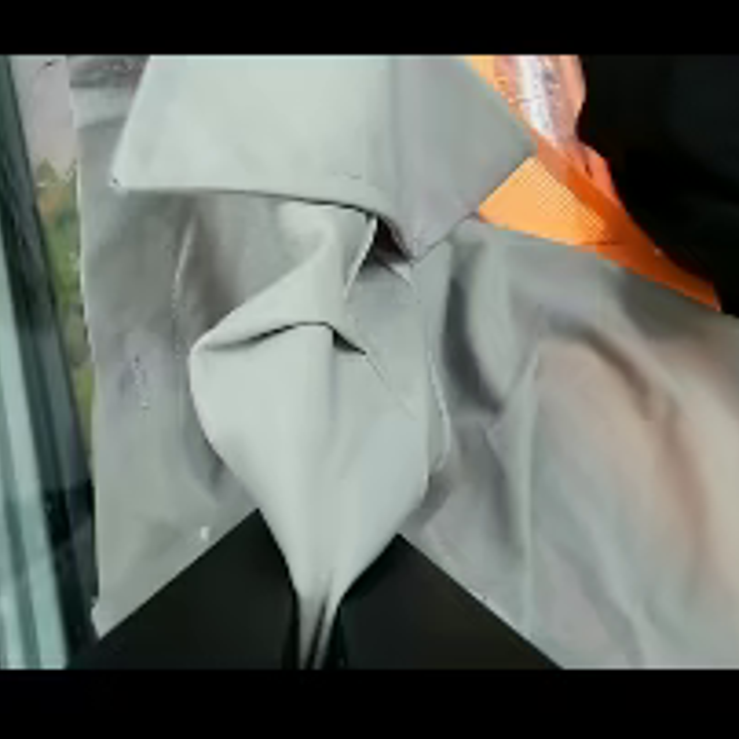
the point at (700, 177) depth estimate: 469 mm
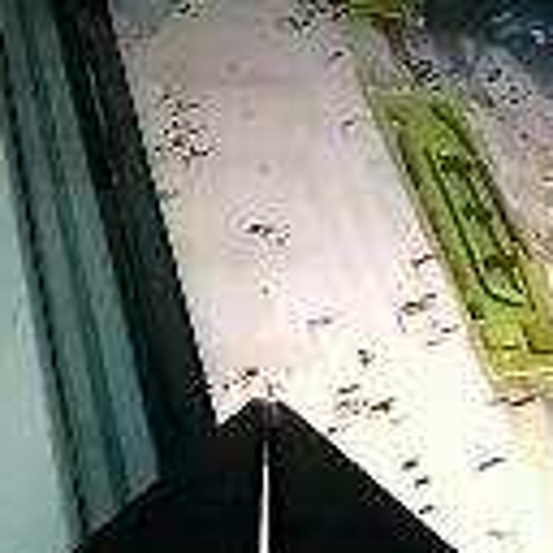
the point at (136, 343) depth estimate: 489 mm
